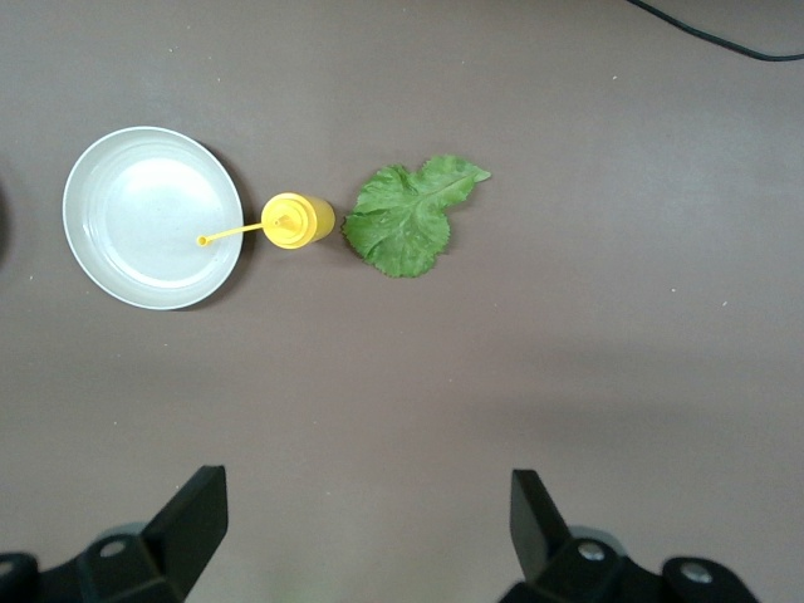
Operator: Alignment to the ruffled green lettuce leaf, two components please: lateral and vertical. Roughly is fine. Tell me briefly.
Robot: About 19 millimetres right and 110 millimetres up.
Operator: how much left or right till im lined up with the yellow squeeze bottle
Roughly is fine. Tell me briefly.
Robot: It's 79 millimetres left.
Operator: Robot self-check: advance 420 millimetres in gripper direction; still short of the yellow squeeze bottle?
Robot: Nope.
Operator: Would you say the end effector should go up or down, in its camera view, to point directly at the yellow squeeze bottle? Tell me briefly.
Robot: It has to go up to point at the yellow squeeze bottle.
